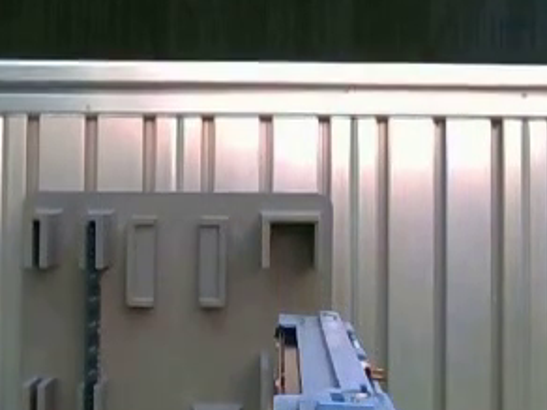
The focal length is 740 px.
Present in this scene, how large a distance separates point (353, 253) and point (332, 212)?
31mm

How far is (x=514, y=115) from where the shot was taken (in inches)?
19.89

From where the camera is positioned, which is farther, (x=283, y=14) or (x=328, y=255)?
(x=283, y=14)

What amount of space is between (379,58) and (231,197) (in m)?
0.88

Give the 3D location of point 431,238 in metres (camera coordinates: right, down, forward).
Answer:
(0.109, 0.023, 0.507)

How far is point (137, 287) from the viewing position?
48.8 centimetres

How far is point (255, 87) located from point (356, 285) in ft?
0.50

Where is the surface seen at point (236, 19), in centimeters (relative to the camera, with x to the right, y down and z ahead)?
(-6.4, -32.9, 130.5)

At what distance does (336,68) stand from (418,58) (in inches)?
33.50

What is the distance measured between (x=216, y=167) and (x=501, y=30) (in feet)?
3.18

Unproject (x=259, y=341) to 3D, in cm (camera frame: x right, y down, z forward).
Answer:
(-0.9, 9.1, 49.7)

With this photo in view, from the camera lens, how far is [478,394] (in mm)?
508

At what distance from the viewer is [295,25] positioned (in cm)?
130.5

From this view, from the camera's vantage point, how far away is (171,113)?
0.50 meters

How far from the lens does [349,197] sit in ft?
1.66

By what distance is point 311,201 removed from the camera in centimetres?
49.7

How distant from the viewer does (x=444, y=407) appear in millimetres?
508

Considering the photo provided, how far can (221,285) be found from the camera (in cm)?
48.9

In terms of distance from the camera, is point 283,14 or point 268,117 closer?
point 268,117

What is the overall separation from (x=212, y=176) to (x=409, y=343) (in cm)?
17.6

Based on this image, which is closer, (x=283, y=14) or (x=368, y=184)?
(x=368, y=184)
